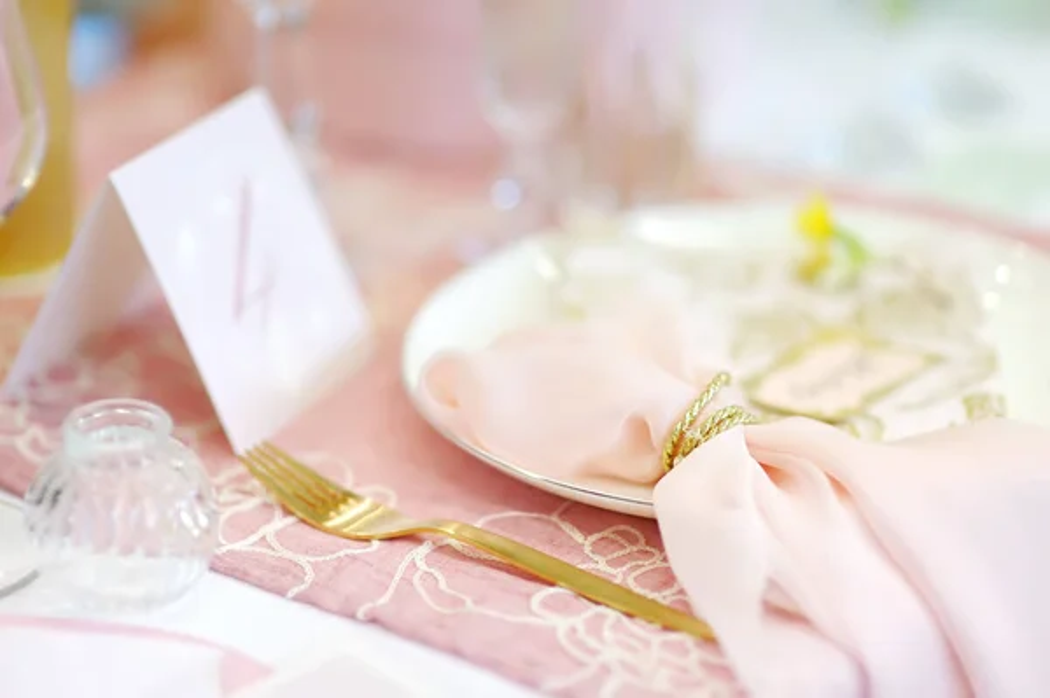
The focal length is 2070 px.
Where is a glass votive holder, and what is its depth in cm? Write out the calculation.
Position in the image: (123, 509)
Endpoints: (111, 399), (133, 609)
Size in pixels = sqrt((133 - 111)^2 + (609 - 399)^2) = 211 px
Physical size: about 6.2 cm
Depth = focal length * physical size / size in pixels = 2070 * 6.2 / 211 = 60.8 cm
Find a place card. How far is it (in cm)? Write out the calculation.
Position in the image: (835, 376)
Endpoints: (748, 394), (938, 357)
Size in pixels = sqrt((938 - 748)^2 + (394 - 357)^2) = 194 px
Physical size: about 6.9 cm
Depth = focal length * physical size / size in pixels = 2070 * 6.9 / 194 = 73.6 cm
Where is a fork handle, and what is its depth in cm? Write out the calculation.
Position in the image: (574, 578)
Endpoints: (438, 525), (711, 634)
Size in pixels = sqrt((711 - 438)^2 + (634 - 525)^2) = 294 px
Physical size: about 8.8 cm
Depth = focal length * physical size / size in pixels = 2070 * 8.8 / 294 = 62.0 cm
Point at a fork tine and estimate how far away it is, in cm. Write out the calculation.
Position in the image: (305, 474)
Endpoints: (258, 446), (357, 499)
Size in pixels = sqrt((357 - 258)^2 + (499 - 446)^2) = 112 px
Physical size: about 3.7 cm
Depth = focal length * physical size / size in pixels = 2070 * 3.7 / 112 = 68.4 cm
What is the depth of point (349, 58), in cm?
98.0
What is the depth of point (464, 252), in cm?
89.8
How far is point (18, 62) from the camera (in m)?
0.67
